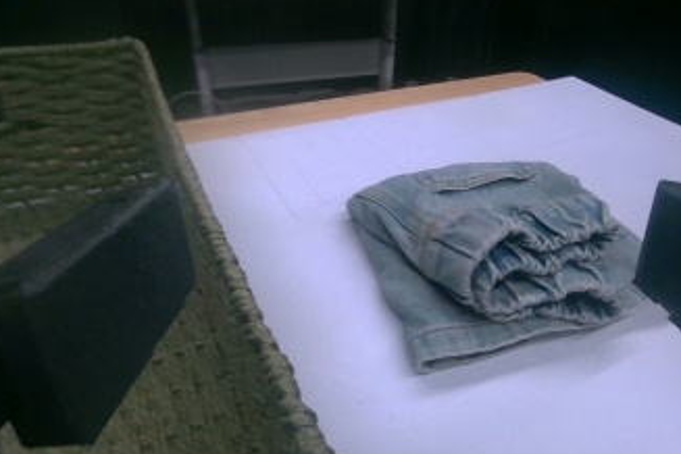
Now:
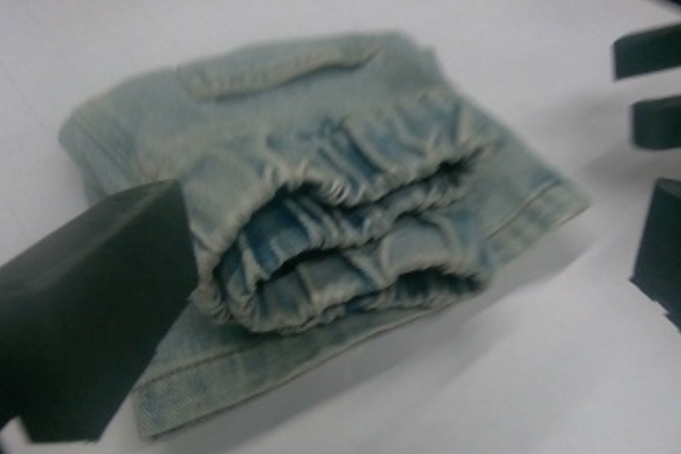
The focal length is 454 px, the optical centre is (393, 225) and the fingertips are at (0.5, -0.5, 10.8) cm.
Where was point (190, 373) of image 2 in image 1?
[446, 332]
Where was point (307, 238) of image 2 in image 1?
[520, 262]
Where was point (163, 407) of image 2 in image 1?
[433, 346]
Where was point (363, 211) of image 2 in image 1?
[544, 256]
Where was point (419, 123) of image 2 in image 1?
[576, 212]
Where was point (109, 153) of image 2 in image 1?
[392, 214]
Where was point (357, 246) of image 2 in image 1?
[541, 275]
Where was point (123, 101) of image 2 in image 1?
[395, 188]
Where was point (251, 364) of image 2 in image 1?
[477, 335]
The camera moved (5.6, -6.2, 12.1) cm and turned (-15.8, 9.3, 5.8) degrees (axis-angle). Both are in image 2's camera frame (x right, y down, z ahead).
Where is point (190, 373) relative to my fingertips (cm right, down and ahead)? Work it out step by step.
In image 1: (446, 332)
Lens distortion: small
Without the rotation = (446, 332) rotated by (15.8, -9.3, -5.8) degrees = (375, 203)
Parallax in x = 375 - 190 = 185 px
Pixels from centre = 375 - 393 = -18 px
Depth = (focal length * move right - pixels from centre * move ahead) / parallax = (454 * 5.6 - (-18) * 12.1) / 185 = (2542.4 - (-217.8)) / 185 = 2760.2 / 185 = 14.9 cm
Right of the camera = (x - centre x) * depth / focal length = (190 - 393) * 14.9 / 454 = -6.7 cm
Down from the camera = (y - centre y) * depth / focal length = (373 - 225) * 14.9 / 454 = 4.9 cm
From the fingertips = (right, down, depth) - fingertips = (-6.7, 4.9, 14.9) - (0.5, -0.5, 10.8) = (-7.2, 5.4, 4.1) cm
Between the fingers? no
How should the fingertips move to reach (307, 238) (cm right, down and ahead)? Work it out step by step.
In image 1: (520, 262)
Lens distortion: small
Without the rotation = (520, 262) rotated by (15.8, -9.3, -5.8) degrees = (441, 127)
Parallax in x = 441 - 307 = 134 px
Pixels from centre = 441 - 393 = 48 px
Depth = (focal length * move right - pixels from centre * move ahead) / parallax = (454 * 5.6 - 48 * 12.1) / 134 = (2542.4 - 580.8) / 134 = 1961.6 / 134 = 14.6 cm
Right of the camera = (x - centre x) * depth / focal length = (307 - 393) * 14.6 / 454 = -2.8 cm
Down from the camera = (y - centre y) * depth / focal length = (238 - 225) * 14.6 / 454 = 0.4 cm
From the fingertips = (right, down, depth) - fingertips = (-2.8, 0.4, 14.6) - (0.5, -0.5, 10.8) = (-3.3, 0.9, 3.8) cm
Between the fingers? no
